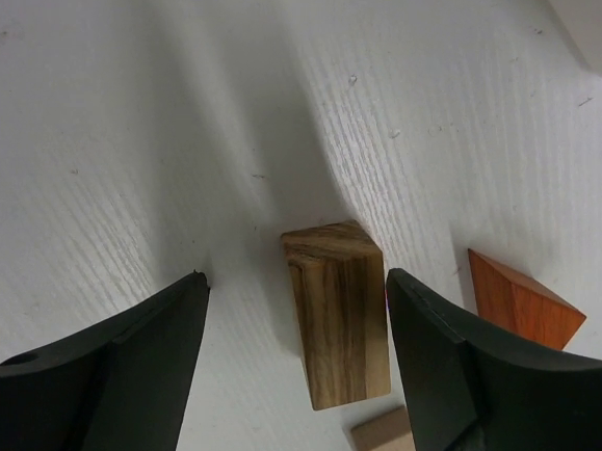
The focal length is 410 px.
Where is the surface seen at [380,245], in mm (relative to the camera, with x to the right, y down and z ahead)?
(31, 8, 160)

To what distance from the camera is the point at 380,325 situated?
0.430 ft

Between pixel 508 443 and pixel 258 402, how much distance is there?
0.443ft

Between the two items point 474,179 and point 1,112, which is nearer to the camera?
point 1,112

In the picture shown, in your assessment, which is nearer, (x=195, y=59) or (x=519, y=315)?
(x=195, y=59)

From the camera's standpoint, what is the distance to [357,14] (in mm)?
128

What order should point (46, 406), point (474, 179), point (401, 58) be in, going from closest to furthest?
point (46, 406) → point (401, 58) → point (474, 179)

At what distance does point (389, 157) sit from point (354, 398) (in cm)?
8.5

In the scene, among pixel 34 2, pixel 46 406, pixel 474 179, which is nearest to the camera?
pixel 46 406

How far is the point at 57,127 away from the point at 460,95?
133mm

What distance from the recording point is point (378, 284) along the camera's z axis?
0.126 meters

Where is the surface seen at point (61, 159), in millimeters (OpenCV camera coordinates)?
(-75, -21, 130)

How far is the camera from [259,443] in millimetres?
187

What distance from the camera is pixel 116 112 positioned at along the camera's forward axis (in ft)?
0.418

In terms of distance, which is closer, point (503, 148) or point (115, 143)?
point (115, 143)

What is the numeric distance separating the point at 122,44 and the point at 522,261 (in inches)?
6.77

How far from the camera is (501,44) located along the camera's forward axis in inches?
5.47

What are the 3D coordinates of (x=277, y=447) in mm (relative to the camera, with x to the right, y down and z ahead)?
(-11, 103, 189)

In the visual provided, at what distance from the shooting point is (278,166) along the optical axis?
0.142 m

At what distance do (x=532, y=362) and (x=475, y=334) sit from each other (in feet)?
0.067

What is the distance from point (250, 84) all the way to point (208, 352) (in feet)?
0.340

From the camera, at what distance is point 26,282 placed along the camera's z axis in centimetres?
14.2

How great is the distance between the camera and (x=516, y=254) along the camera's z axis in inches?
6.79
